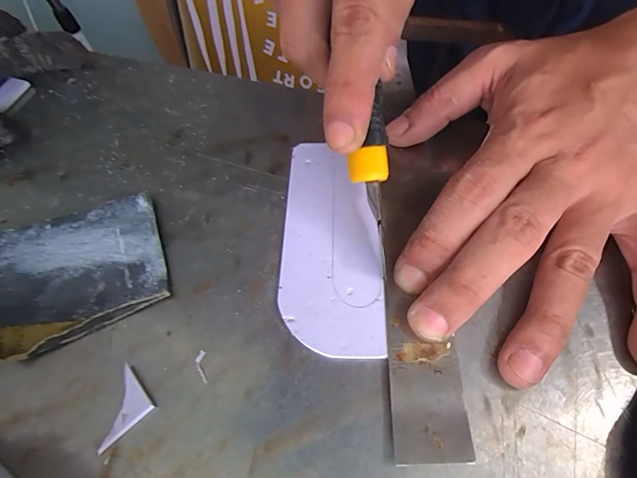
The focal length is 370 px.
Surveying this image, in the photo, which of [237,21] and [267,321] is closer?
[267,321]

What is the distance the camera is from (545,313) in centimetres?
12.2

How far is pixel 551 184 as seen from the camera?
12.6cm

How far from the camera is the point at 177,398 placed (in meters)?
0.136

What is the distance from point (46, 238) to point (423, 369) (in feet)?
0.548

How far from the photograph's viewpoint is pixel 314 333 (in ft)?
0.460

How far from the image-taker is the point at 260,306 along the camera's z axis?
15.1 centimetres

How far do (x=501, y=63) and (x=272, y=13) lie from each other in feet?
2.572

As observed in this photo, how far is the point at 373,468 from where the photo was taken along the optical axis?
118mm

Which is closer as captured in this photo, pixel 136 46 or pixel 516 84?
pixel 516 84

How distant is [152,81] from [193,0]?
73.0 centimetres

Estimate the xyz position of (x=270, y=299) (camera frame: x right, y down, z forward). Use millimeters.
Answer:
(-19, 25, 153)

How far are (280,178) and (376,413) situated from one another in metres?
0.115

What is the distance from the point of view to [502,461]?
115mm

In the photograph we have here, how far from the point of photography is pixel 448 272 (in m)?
0.127

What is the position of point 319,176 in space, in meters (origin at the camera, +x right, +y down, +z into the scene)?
(0.001, -0.031, 0.181)

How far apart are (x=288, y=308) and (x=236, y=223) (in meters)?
0.050

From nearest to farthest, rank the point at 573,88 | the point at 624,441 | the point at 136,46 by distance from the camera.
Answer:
the point at 624,441, the point at 573,88, the point at 136,46

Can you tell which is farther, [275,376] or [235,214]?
[235,214]

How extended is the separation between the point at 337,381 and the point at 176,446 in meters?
0.057

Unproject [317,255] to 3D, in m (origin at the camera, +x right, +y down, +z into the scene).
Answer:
(0.000, 0.007, 0.158)

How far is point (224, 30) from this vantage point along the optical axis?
2.761 feet

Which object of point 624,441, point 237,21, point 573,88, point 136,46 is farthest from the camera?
point 136,46
